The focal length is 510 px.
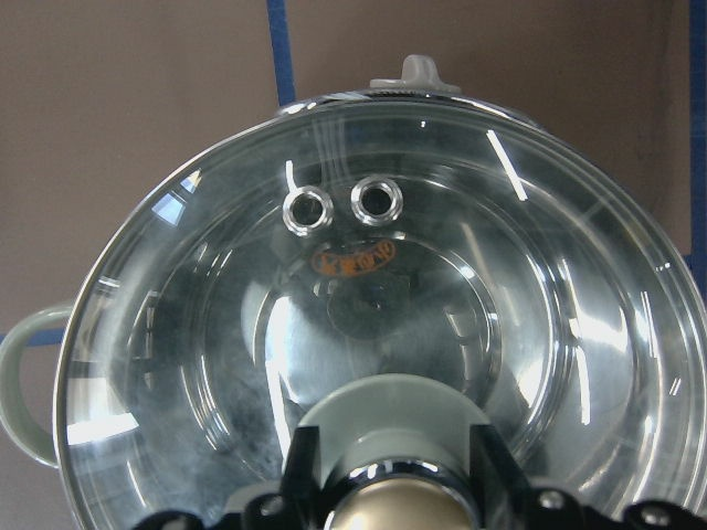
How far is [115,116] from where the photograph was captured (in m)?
0.296

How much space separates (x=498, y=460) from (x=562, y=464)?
10.3 centimetres

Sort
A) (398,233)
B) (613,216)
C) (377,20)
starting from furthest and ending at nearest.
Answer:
(377,20) → (398,233) → (613,216)

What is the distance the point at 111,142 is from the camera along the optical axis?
0.298m

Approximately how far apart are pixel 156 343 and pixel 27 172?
17.6 centimetres

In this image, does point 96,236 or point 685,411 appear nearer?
point 685,411

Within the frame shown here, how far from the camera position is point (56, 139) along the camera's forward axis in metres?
0.298

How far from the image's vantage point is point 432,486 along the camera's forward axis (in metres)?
0.130

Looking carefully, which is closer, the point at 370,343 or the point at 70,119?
the point at 370,343

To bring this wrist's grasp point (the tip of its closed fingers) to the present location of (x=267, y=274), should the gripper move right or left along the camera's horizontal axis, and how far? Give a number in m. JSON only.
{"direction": "left", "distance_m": 0.049}

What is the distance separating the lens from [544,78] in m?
0.296

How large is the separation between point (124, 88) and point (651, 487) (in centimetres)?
32.4

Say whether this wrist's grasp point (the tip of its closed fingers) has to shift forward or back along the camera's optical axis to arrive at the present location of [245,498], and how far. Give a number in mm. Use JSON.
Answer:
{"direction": "back", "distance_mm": 45}

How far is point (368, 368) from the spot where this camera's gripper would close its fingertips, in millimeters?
60

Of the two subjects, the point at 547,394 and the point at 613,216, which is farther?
the point at 547,394

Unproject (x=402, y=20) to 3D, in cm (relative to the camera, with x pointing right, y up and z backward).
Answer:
(2.4, 13.7, -29.0)

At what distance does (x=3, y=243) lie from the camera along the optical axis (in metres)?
0.308

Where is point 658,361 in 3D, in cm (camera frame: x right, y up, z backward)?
(11.0, -3.7, -18.8)

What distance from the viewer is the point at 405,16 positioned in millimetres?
289

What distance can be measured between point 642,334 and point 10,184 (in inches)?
13.39

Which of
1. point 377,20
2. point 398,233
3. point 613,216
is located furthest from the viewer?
point 377,20

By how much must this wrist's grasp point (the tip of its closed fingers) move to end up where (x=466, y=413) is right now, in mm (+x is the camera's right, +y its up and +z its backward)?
(22, 14, 4)

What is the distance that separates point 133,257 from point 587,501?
200mm

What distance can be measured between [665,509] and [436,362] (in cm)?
12.4

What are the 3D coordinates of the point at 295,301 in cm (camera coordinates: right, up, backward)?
(-2.8, -1.7, -21.7)

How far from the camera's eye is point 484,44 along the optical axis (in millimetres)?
293

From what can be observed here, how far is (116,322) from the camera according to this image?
18.7cm
